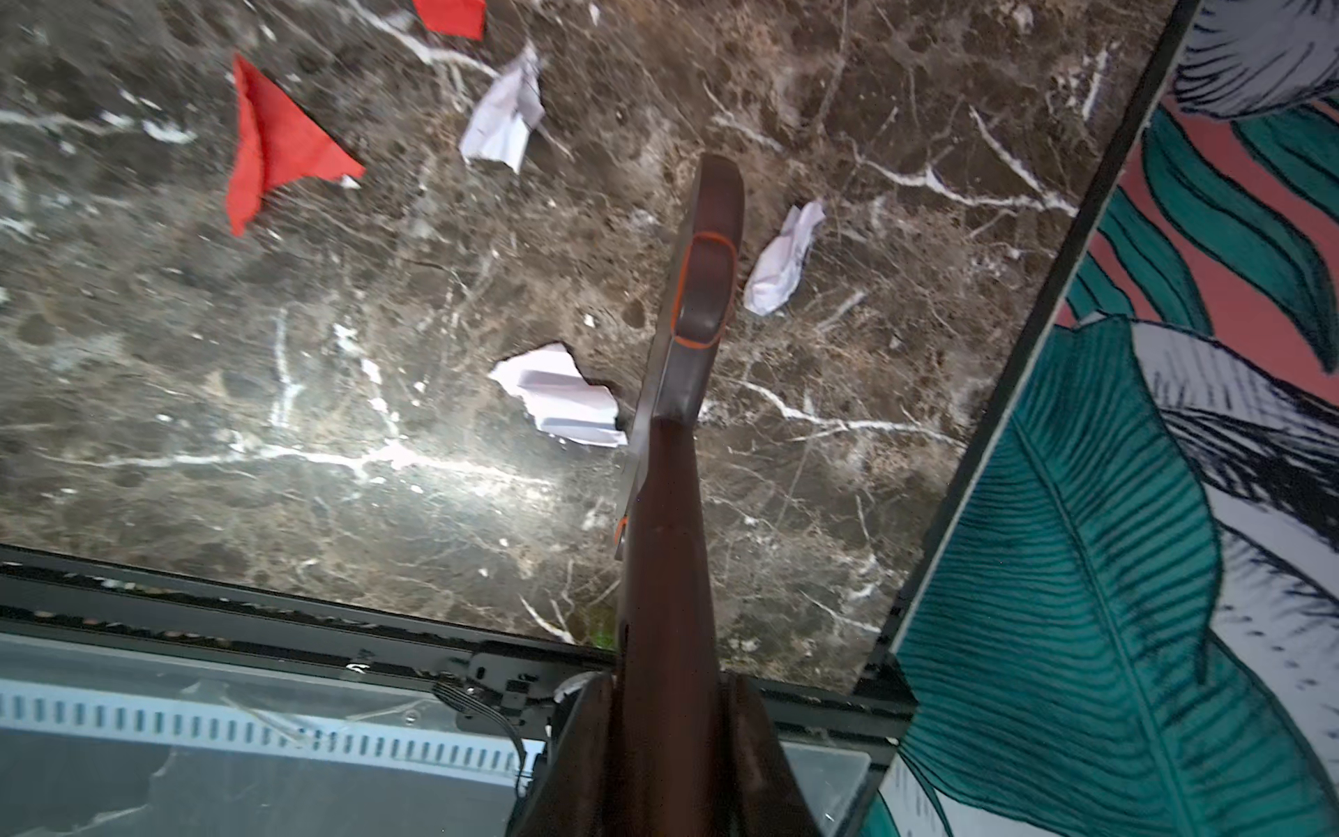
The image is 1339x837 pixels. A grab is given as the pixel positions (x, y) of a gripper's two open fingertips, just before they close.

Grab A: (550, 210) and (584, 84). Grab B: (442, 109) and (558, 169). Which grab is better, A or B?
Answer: B

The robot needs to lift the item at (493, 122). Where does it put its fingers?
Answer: [[477, 185], [538, 60]]

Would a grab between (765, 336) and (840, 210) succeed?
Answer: No

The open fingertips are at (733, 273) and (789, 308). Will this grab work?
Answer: Yes

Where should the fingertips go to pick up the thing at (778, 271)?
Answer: [[744, 322], [820, 193]]

